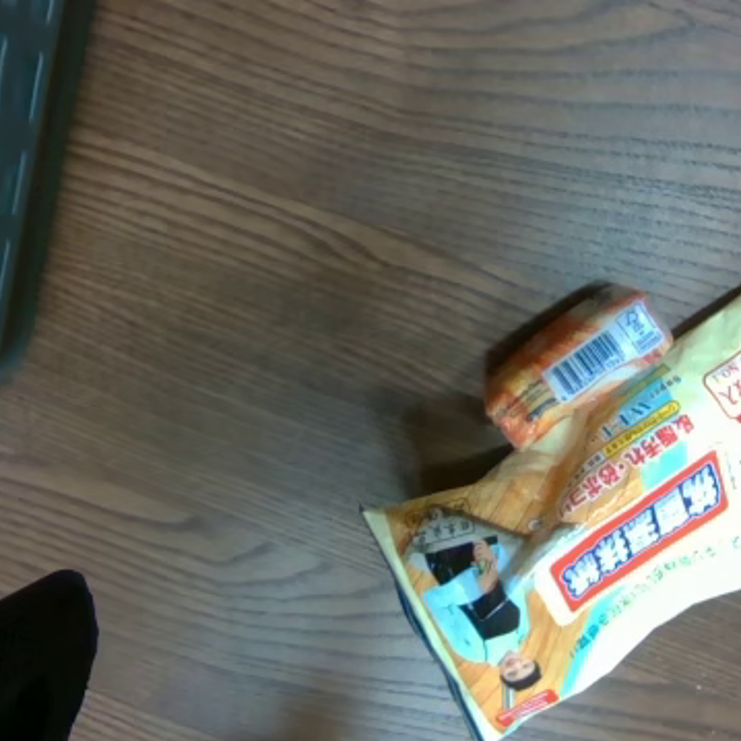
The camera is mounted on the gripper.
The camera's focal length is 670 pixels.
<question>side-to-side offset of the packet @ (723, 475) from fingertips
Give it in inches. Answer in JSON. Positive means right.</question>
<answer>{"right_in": 4.8}</answer>
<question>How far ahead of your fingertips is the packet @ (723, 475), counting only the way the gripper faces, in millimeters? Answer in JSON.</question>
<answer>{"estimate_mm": 165}</answer>
